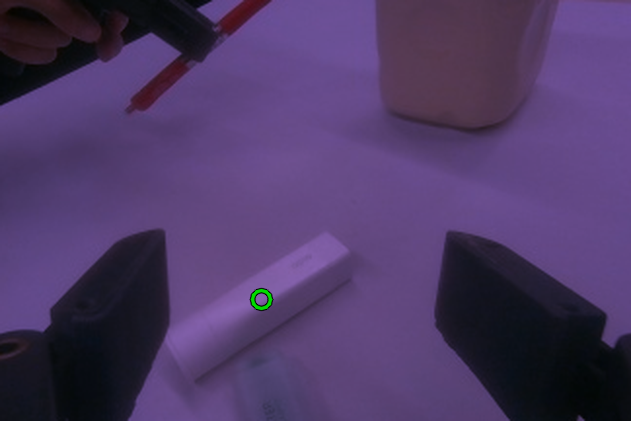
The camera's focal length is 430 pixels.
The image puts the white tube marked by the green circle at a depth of 180mm.
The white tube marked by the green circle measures 24mm across.
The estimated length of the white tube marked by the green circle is 87mm.
